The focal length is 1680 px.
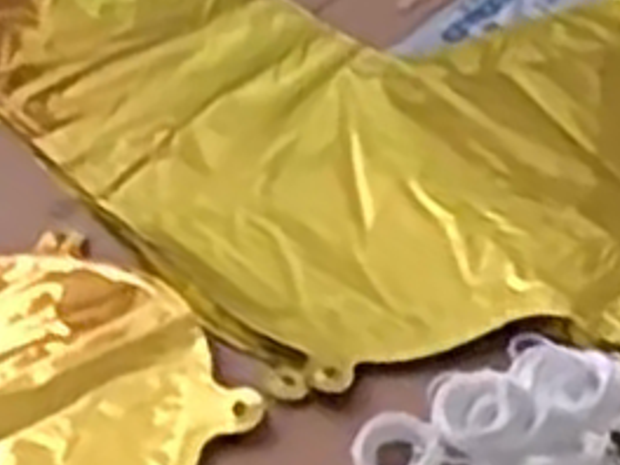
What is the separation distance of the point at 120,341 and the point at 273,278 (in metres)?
0.058

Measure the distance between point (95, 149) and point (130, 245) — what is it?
0.059m

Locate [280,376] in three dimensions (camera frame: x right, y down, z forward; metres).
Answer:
(-0.009, 0.046, 0.545)

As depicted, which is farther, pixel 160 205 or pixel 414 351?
pixel 160 205

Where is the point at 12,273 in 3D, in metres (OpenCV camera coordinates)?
(-0.102, 0.014, 0.588)

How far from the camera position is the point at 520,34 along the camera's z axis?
2.232 ft

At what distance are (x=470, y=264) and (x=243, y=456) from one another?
0.342 ft

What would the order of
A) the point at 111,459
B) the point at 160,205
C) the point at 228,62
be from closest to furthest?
1. the point at 111,459
2. the point at 160,205
3. the point at 228,62

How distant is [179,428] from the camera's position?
0.527 m

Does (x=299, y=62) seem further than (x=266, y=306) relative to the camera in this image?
Yes

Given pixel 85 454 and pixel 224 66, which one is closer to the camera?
pixel 85 454

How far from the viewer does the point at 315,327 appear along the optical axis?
56.2cm

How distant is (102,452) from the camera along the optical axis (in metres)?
0.526

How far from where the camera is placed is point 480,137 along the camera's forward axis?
0.625 metres

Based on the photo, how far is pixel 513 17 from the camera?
69.0 cm

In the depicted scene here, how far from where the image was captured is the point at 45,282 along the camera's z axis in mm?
580

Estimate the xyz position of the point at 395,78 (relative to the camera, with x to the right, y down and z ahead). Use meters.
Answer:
(0.034, -0.060, 0.659)

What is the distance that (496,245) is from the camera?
1.888ft

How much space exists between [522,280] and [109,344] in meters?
0.138

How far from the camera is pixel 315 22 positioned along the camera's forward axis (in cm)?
69.3

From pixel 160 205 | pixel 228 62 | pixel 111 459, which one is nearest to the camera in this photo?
pixel 111 459

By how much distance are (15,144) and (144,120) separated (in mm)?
50

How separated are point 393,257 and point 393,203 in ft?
0.087
